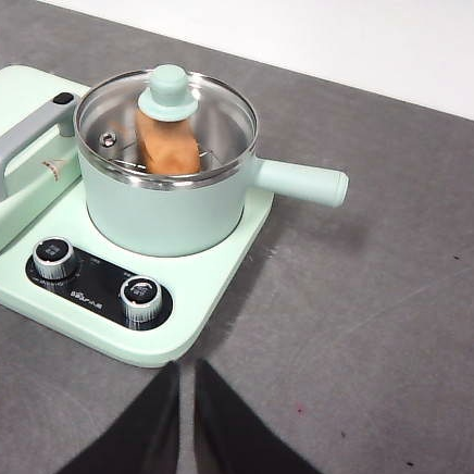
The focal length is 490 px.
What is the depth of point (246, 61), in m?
0.774
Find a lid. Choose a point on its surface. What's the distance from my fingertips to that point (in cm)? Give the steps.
Where the fingertips would meet: pixel (188, 376), depth ≈ 12.3 cm
Lid: pixel (167, 92), depth ≈ 38.6 cm
Ahead = object depth - fingertip depth = 38.6 - 12.3 = 26.3 cm
Right of the fingertips ≈ -1.4 cm
Down from the fingertips ≈ -16.1 cm
Distance = √(ahead² + right² + down²) = √(26.3² + (-1.4)² + (-16.1)²) = 30.9 cm
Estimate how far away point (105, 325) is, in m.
0.384
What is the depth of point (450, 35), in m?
0.645
